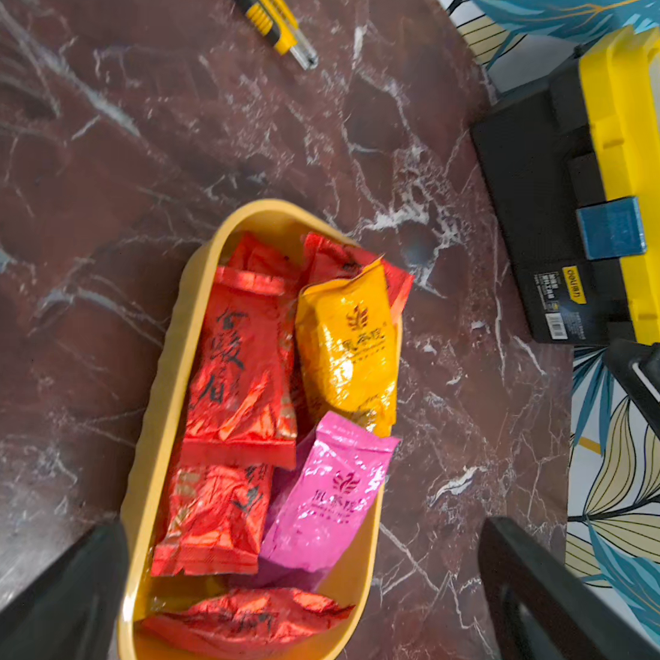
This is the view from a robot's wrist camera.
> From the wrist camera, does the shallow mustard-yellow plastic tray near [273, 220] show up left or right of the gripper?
My answer: left.
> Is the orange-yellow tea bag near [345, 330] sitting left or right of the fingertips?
Pretty sure it's right.
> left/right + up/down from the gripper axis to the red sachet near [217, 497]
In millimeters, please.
Shift 41 millimeters left and 77 millimeters down.
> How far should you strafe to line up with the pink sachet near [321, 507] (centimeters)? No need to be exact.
1 centimeter right or so.
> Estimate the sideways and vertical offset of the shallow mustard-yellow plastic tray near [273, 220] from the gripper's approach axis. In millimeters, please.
Go 16 millimeters left and 22 millimeters up.
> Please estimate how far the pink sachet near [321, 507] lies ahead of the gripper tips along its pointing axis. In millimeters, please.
Roughly 86 millimeters ahead of the tips.
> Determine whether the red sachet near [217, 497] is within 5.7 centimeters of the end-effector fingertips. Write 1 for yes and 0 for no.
0
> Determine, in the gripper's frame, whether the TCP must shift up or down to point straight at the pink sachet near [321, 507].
The gripper should go down.
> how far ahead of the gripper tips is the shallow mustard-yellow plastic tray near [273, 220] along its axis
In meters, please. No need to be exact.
0.18 meters.
